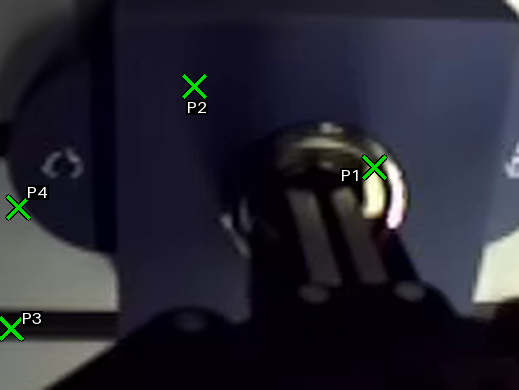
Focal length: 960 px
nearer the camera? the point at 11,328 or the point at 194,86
The point at 194,86.
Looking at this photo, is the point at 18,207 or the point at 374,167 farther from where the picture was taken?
The point at 18,207.
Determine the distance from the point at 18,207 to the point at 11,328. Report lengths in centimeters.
3.8cm.
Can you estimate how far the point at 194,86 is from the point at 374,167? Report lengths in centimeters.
3.6cm.
